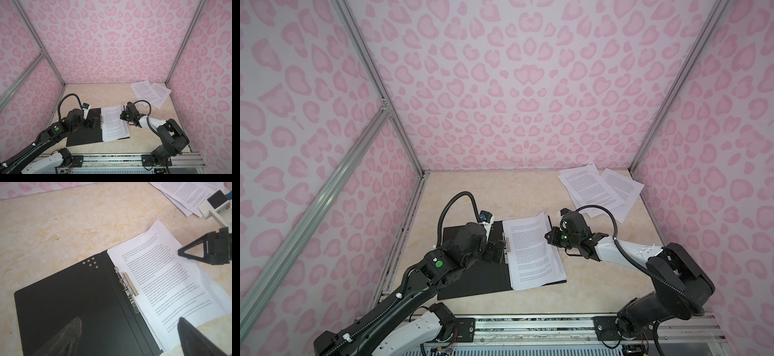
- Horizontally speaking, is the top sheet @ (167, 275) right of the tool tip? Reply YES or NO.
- YES
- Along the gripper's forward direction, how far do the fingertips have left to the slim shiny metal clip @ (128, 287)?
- 168 millimeters more.
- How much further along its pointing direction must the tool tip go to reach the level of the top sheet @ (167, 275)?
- I'd say 208 millimeters.
